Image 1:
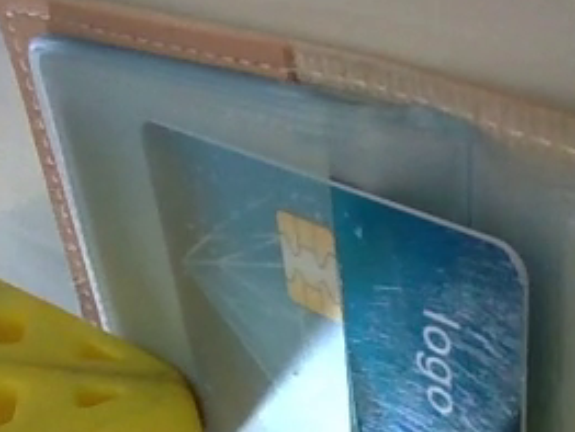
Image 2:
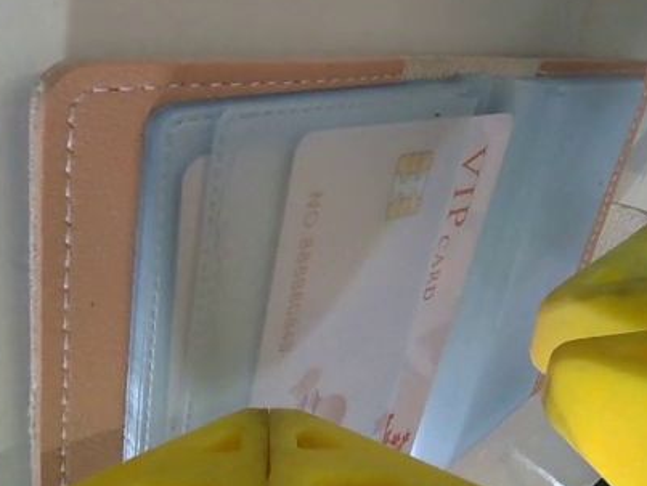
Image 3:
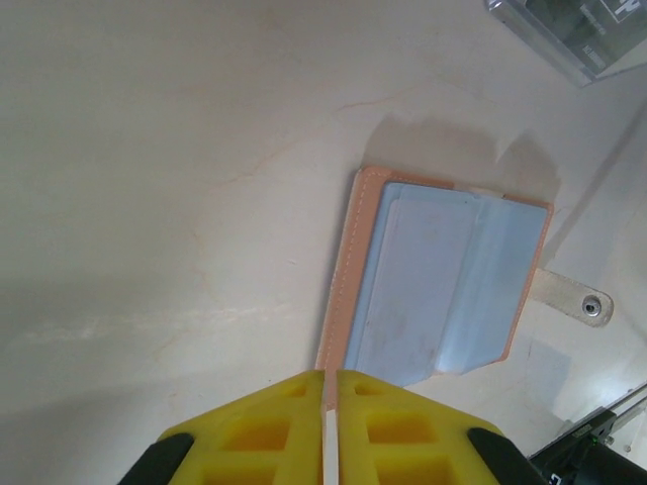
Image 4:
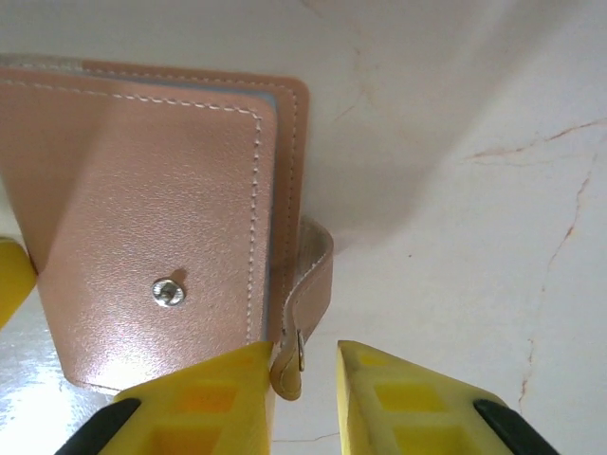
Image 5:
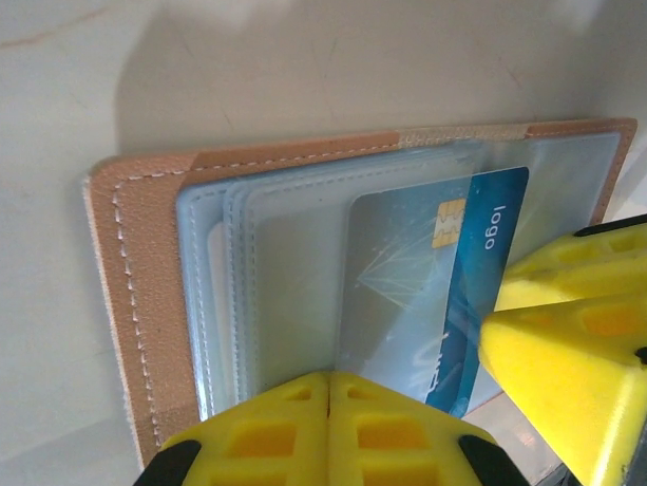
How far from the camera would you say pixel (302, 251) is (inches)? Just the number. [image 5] 3.0
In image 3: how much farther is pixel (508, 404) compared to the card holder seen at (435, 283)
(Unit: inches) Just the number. 4.5
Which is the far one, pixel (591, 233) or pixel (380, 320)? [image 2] pixel (591, 233)
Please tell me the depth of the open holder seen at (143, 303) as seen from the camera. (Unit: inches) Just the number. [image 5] 2.8
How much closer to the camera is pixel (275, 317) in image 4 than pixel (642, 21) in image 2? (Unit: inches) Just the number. 1.5
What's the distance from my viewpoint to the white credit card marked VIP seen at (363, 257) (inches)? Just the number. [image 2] 4.4
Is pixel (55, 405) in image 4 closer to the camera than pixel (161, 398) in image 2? no
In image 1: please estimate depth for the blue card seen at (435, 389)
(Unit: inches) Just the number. 3.3
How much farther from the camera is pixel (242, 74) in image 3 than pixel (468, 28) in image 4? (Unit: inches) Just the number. 0.9
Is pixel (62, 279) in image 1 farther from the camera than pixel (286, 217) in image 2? yes
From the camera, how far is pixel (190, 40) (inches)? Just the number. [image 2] 3.0
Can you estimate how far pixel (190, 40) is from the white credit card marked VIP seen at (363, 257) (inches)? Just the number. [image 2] 2.0
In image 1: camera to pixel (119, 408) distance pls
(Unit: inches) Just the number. 4.5
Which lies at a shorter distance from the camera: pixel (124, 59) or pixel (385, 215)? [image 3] pixel (124, 59)
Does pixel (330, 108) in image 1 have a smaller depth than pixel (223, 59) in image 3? yes
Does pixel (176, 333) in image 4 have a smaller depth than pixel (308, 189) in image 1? no
